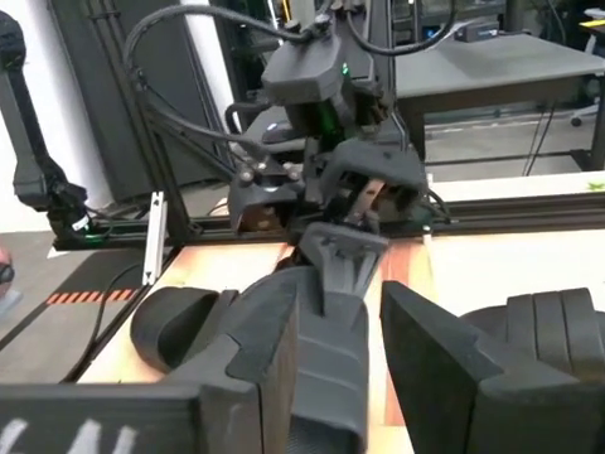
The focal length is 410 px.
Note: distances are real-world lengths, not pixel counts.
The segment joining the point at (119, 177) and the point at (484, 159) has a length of 280.5 cm.
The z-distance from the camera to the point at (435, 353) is 7.0 cm.
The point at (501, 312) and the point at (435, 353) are 41.6 cm apart.
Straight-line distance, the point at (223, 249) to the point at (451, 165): 248.2 cm.
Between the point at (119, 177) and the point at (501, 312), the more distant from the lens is the point at (119, 177).
